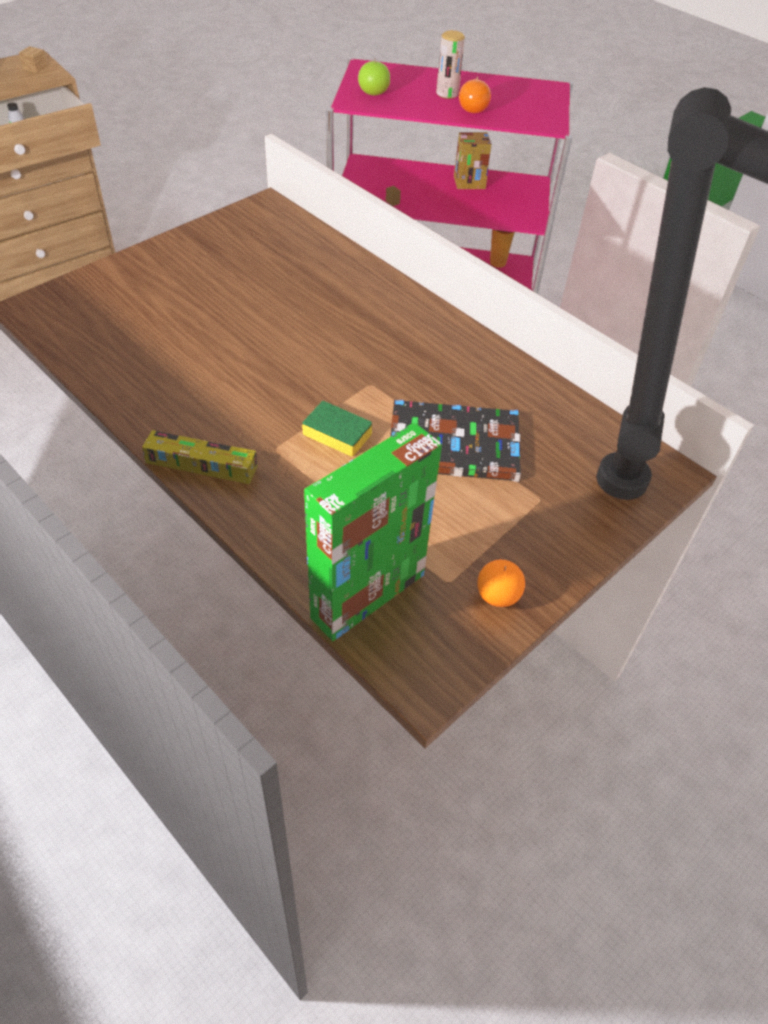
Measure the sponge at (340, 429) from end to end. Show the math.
True span ≈ 11.7 cm
Edges: (309, 415), (365, 440)
Span in pixels = √((365 − 309)² + (440 − 415)²) = 61 px
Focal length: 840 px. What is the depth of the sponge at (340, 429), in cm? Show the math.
Distance = focal length × true span / span in pixels = 840 × 11.7 / 61 = 161.1 cm
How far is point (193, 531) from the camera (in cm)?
238.3
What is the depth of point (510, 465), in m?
1.51
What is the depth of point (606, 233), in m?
2.48
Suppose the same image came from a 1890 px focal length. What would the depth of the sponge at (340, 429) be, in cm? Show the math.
Distance = focal length × true span / span in pixels = 1890 × 11.7 / 61 = 362.5 cm
